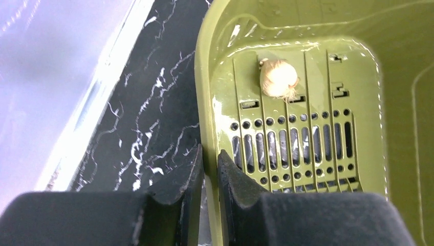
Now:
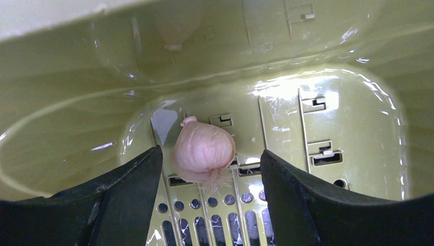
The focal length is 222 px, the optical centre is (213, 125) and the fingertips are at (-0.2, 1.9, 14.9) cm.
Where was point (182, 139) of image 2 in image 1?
[269, 65]
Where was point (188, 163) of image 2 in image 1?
[275, 79]
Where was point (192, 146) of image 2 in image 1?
[279, 68]
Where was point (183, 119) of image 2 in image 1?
[261, 60]
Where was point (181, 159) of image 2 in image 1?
[268, 78]
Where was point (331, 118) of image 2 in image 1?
[344, 69]
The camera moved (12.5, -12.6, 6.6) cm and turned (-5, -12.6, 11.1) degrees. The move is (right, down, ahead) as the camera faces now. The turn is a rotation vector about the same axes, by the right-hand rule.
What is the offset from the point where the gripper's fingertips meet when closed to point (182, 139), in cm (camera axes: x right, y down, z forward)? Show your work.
Same point in image 1: (269, 65)
Lens distortion: small
Without the rotation = (269, 65) rotated by (5, 12.6, -11.1) degrees = (311, 22)
Disparity in x = 311 - 182 = 129 px
Pixels from centre = 311 - 213 = 98 px
Depth = (focal length * move right - pixels from centre * move ahead) / disparity = (222 * 12.5 - 98 * 6.6) / 129 = (2775 - 646.8) / 129 = 2128.2 / 129 = 16.5 cm
Right of the camera = (x - centre x) * depth / focal length = (182 - 213) * 16.5 / 222 = -2.3 cm
Down from the camera = (y - centre y) * depth / focal length = (139 - 125) * 16.5 / 222 = 1.0 cm
From the fingertips = (right, down, depth) - fingertips = (-2.3, 1.0, 16.5) - (-0.2, 1.9, 14.9) = (-2.1, -0.9, 1.6) cm
Would closing now pinch that exact spot? no
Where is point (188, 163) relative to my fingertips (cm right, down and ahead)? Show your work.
Same point in image 1: (275, 79)
Lens distortion: small
Without the rotation = (275, 79) rotated by (5, 12.6, -11.1) degrees = (321, 36)
Disparity in x = 321 - 188 = 133 px
Pixels from centre = 321 - 213 = 108 px
Depth = (focal length * move right - pixels from centre * move ahead) / disparity = (222 * 12.5 - 108 * 6.6) / 133 = (2775 - 712.8) / 133 = 2062.2 / 133 = 15.5 cm
Right of the camera = (x - centre x) * depth / focal length = (188 - 213) * 15.5 / 222 = -1.7 cm
Down from the camera = (y - centre y) * depth / focal length = (163 - 125) * 15.5 / 222 = 2.7 cm
From the fingertips = (right, down, depth) - fingertips = (-1.7, 2.7, 15.5) - (-0.2, 1.9, 14.9) = (-1.5, 0.8, 0.6) cm
Would closing now pinch that exact spot? maybe
